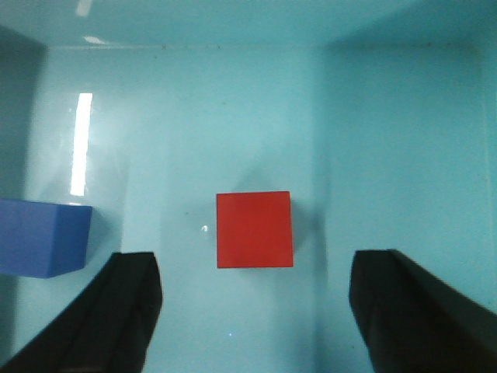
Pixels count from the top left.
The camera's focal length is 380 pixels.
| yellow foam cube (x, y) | no yellow foam cube in view |
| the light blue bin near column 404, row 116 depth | 9 inches |
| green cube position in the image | not visible |
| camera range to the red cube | 7 inches |
